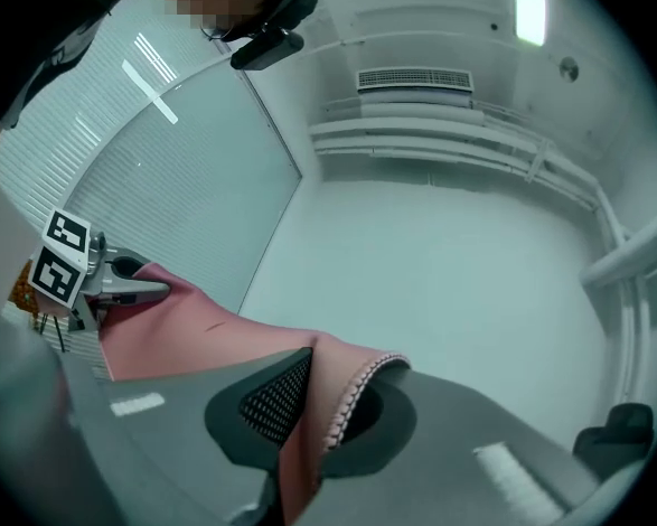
[request] Give me the depth of the point at (443, 363).
a: 0.821 m
b: 1.447 m
[reply] a
[request] Give me the depth of the point at (443, 244).
a: 1.093 m
b: 1.883 m
c: 0.634 m
[reply] a
[request] Give me the depth of the point at (197, 147).
a: 1.088 m
b: 0.603 m
c: 1.961 m
d: 0.335 m
[reply] b
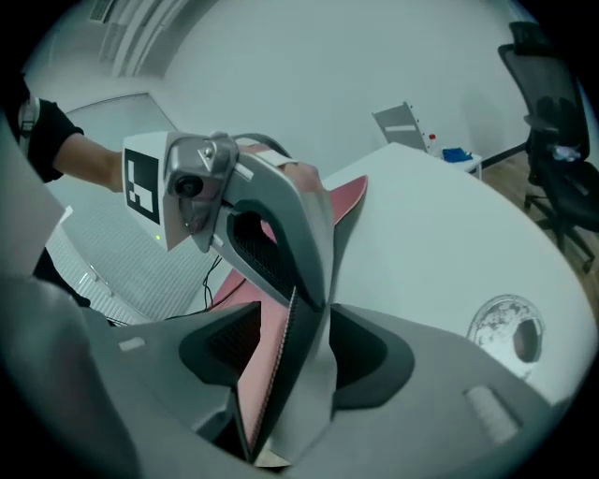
[request] Give me the depth of the point at (322, 262).
a: 0.160 m
b: 0.089 m
[reply] b
[request] Give me the depth of the point at (376, 204).
a: 0.436 m
b: 0.051 m
c: 0.212 m
d: 0.104 m
[reply] c
[request] Give me the depth of the point at (255, 190).
a: 0.090 m
b: 0.173 m
[reply] a
